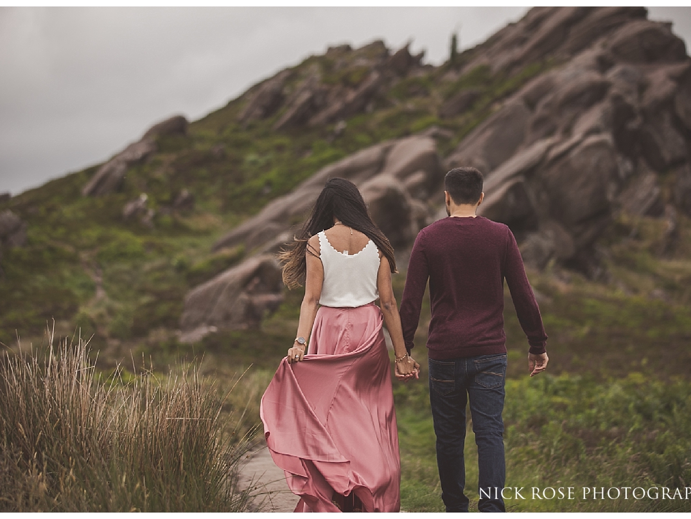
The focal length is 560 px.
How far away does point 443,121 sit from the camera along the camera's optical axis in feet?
120

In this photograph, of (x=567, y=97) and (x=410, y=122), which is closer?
(x=567, y=97)

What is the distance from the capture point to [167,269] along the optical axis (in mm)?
22294

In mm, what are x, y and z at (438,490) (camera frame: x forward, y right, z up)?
(5491, 909, -2258)

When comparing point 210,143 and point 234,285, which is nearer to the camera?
point 234,285

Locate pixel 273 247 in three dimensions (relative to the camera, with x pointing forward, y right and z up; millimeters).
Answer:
(19226, -2443, 415)

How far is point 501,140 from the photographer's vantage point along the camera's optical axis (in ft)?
97.5

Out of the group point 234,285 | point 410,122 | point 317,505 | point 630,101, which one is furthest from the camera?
point 410,122

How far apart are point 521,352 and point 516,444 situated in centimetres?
633

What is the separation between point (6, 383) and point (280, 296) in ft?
43.1

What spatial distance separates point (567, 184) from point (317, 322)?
2198cm

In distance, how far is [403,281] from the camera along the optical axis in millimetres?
19113

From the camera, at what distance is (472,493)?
18.3 feet

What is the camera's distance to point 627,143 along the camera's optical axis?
29.4 m

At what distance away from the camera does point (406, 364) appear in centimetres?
427

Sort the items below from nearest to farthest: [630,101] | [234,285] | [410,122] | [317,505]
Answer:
[317,505], [234,285], [630,101], [410,122]

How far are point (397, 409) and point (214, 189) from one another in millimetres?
27029

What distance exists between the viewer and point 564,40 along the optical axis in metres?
40.6

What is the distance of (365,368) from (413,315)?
542 mm

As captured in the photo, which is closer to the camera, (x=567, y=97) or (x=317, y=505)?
(x=317, y=505)

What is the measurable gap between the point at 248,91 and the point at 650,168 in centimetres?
4109

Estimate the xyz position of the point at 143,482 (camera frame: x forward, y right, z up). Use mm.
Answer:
(3631, -1297, -1428)

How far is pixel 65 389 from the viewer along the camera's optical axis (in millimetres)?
4065
